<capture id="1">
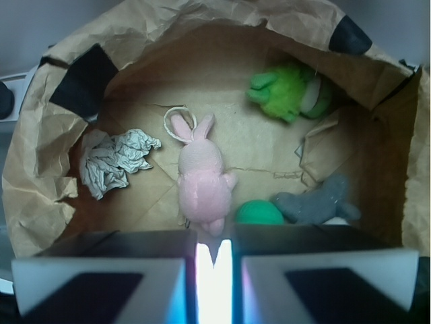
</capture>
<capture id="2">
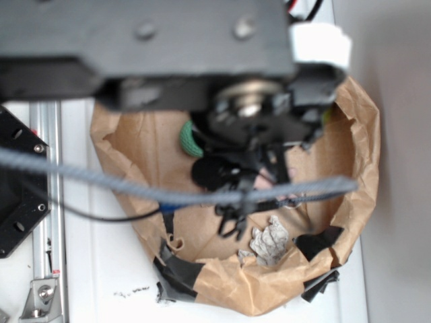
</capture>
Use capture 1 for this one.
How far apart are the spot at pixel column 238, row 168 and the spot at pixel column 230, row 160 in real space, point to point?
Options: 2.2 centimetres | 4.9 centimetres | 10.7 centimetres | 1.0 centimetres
1.0 centimetres
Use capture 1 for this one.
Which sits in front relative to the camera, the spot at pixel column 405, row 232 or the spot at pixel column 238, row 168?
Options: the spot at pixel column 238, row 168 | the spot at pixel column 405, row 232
the spot at pixel column 405, row 232
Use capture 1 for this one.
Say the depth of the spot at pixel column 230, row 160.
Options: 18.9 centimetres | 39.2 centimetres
18.9 centimetres
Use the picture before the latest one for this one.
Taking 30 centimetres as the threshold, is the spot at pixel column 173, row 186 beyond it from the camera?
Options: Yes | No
No
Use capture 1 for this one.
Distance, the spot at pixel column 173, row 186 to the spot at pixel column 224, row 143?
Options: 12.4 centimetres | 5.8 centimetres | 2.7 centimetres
5.8 centimetres
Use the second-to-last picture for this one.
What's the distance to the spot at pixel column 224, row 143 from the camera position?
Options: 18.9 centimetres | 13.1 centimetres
18.9 centimetres
